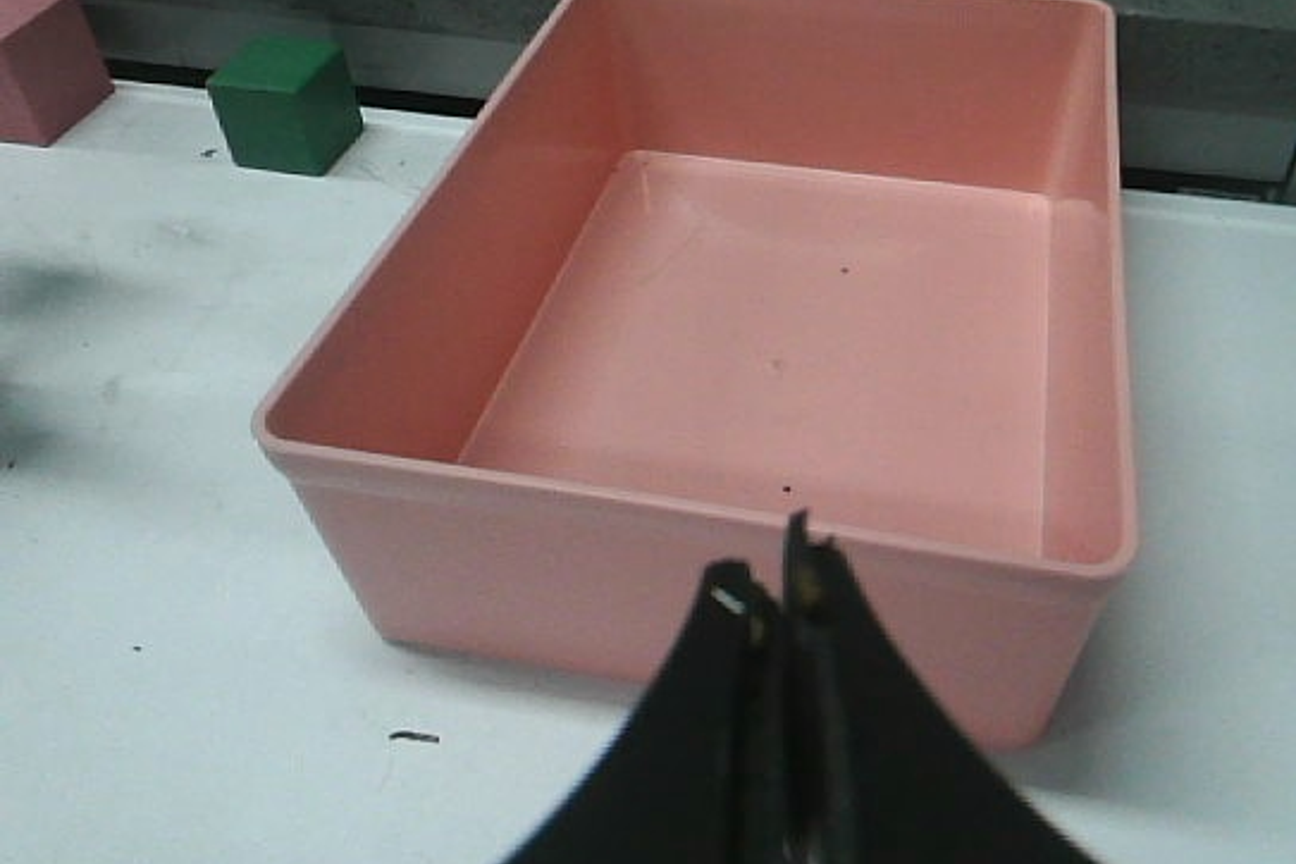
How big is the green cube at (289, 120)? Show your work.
Actual size ≈ 6.9 cm
Opposite edges: (266, 39), (304, 172)
Size in pixels = √((304 − 266)² + (172 − 39)²) = 138 px
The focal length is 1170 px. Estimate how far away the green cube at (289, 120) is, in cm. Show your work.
Depth = focal length × actual size ÷ size in pixels = 1170 × 6.9 ÷ 138 = 58.5 cm
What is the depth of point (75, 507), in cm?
43.7
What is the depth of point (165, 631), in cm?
39.6
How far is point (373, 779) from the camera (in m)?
0.358
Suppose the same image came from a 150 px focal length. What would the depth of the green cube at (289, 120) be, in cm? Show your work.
Depth = focal length × actual size ÷ size in pixels = 150 × 6.9 ÷ 138 = 7.5 cm
